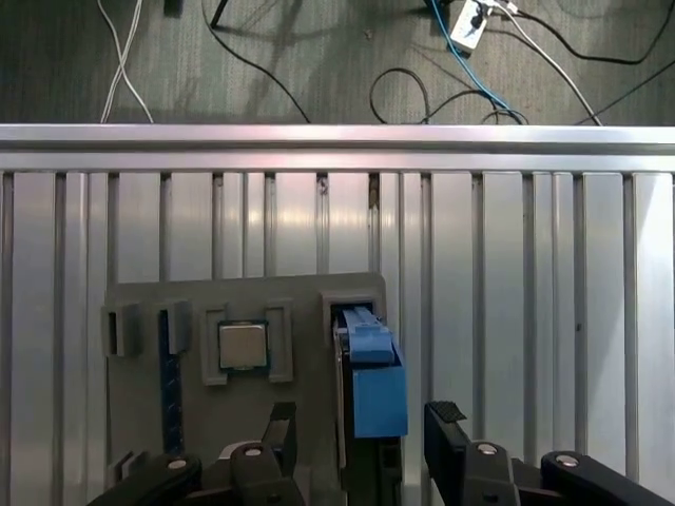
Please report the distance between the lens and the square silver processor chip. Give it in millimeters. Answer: About 296 mm
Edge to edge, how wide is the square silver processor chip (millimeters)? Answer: About 33 mm
